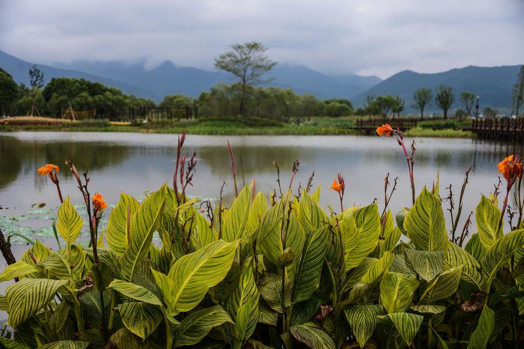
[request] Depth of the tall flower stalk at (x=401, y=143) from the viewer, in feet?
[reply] 7.3
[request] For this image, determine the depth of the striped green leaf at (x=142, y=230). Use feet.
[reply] 7.1
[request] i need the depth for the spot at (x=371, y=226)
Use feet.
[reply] 7.2
